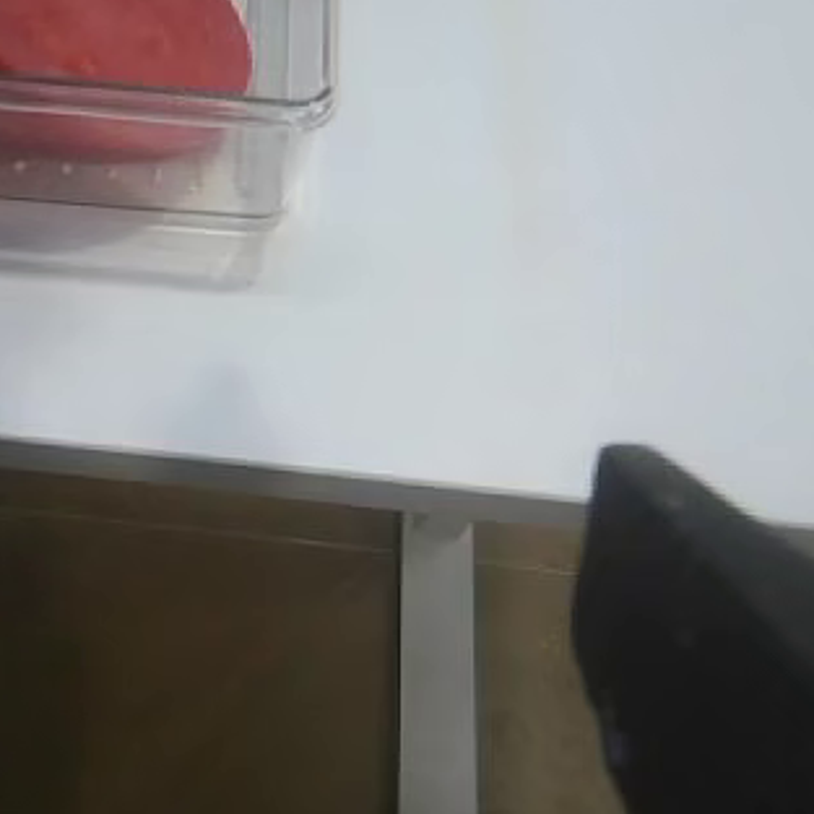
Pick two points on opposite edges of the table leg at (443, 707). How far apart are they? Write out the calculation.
True size: about 6.5 cm
Edges: (399, 707), (474, 707)
Size in pixels = 474 - 399 = 75 px
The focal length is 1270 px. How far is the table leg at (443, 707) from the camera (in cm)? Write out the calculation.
Distance = focal length * true size / size in pixels = 1270 * 6.5 / 75 = 110.1 cm
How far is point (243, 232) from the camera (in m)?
0.310
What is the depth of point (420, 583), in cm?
114.8
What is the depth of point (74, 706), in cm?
108.5
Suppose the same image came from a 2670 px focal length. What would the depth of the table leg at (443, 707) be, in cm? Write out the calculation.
Distance = focal length * true size / size in pixels = 2670 * 6.5 / 75 = 231.4 cm
